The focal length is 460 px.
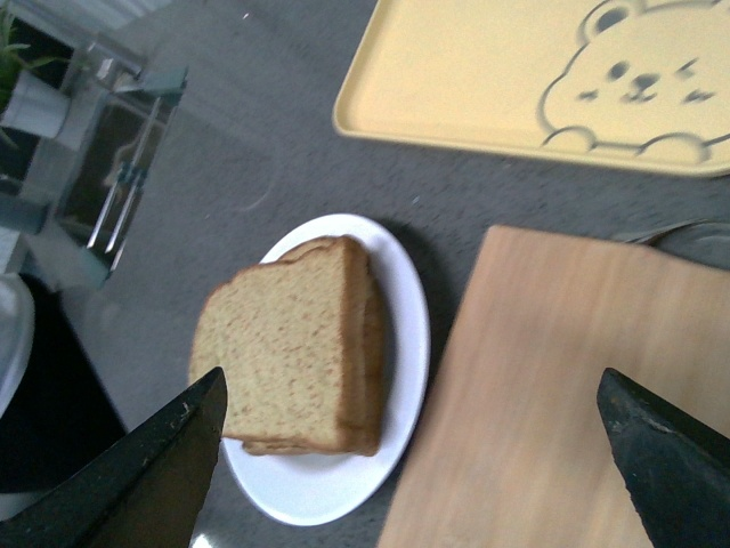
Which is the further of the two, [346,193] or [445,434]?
[346,193]

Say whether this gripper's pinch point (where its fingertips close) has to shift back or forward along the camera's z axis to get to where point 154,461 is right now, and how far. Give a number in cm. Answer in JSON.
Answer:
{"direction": "back", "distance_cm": 2.9}

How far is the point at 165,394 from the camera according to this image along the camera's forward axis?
0.465 metres

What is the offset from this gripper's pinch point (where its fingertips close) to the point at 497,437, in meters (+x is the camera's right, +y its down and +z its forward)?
(0.054, 0.052, 0.111)

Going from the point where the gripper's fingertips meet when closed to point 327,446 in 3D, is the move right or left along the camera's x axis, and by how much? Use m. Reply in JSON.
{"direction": "left", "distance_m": 0.026}

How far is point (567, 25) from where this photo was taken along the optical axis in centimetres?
26.1

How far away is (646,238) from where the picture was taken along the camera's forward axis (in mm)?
196

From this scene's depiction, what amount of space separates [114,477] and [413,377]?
0.587 ft

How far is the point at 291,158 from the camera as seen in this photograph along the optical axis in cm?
42.1

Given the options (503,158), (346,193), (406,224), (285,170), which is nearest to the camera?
(503,158)

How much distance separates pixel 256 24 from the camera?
0.560 m

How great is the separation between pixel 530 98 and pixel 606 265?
118mm

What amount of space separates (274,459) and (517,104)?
0.881ft

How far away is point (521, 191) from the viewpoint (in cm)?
25.1

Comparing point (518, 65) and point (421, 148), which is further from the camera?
point (421, 148)

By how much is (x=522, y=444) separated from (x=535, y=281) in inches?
2.99

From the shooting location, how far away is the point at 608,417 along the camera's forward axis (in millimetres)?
97

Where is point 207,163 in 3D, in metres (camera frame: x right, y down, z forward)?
(-0.192, -0.140, 0.548)

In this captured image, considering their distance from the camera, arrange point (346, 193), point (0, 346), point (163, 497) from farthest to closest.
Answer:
point (0, 346) → point (346, 193) → point (163, 497)

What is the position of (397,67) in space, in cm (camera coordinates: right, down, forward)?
(2.5, -16.6, 35.4)

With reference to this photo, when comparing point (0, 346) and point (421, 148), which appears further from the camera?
point (0, 346)

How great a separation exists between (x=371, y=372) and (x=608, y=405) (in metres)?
0.151

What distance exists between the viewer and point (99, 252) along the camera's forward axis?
0.746 metres

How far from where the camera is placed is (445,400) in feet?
0.772

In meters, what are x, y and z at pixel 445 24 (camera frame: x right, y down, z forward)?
(0.059, -0.188, 0.332)

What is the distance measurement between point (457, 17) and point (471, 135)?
110 millimetres

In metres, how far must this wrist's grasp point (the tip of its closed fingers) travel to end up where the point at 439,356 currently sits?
0.157
